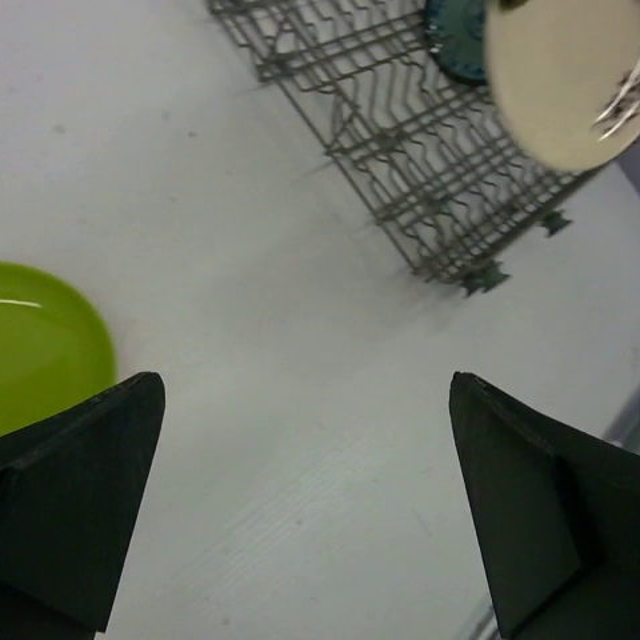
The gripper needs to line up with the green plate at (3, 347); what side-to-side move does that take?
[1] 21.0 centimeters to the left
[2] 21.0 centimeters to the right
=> [1]
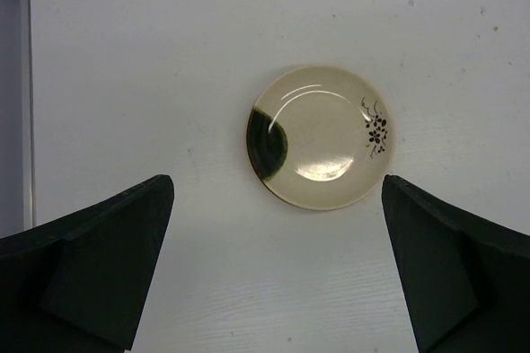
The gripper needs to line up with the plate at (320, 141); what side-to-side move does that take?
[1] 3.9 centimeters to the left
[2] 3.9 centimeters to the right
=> [2]
